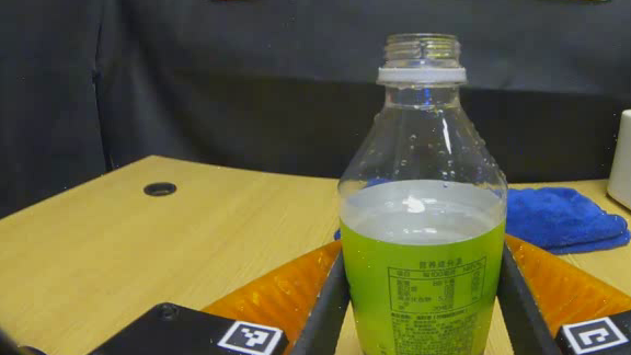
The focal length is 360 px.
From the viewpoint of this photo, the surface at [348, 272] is 13 cm away.
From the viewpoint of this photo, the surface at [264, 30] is 50 cm away.
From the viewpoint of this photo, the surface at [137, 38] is 61 cm away.
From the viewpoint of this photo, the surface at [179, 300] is 24 cm away.
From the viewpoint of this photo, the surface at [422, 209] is 10 cm away.
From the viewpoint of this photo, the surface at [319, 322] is 10 cm away.
